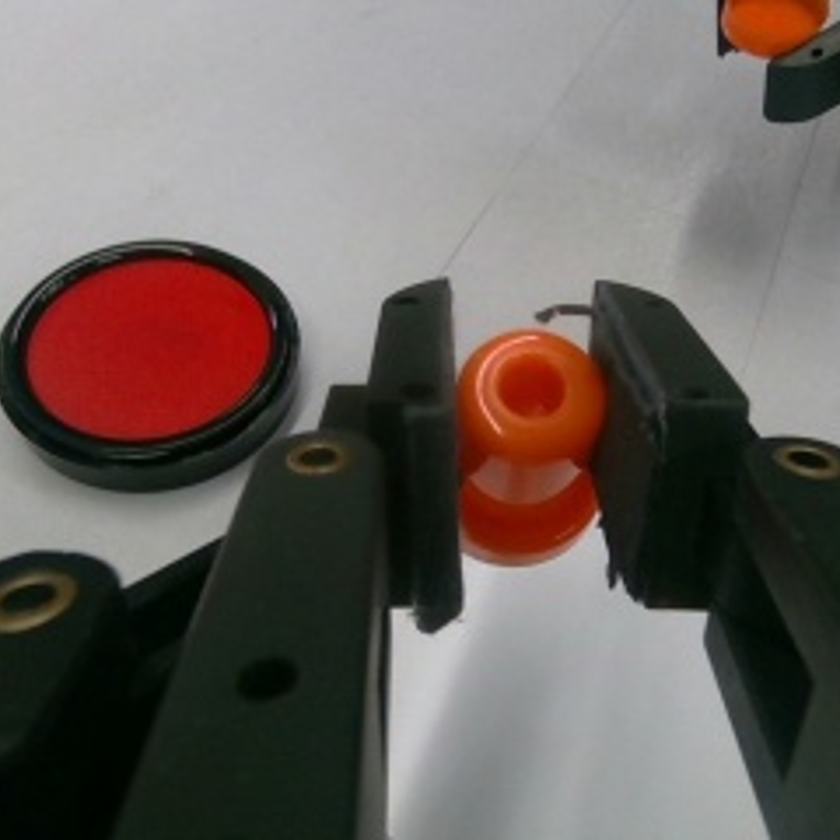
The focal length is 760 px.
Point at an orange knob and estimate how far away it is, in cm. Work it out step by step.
Pixel: (533, 400)
Edge pixels: (532, 330), (532, 561)
Size in pixels = 561 - 330 = 231 px
Physical size: about 3.1 cm
Distance from the camera = focal length * physical size / size in pixels = 760 * 3.1 / 231 = 10.2 cm
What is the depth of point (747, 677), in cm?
7.2
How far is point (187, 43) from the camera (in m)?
0.269
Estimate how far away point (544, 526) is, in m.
0.101
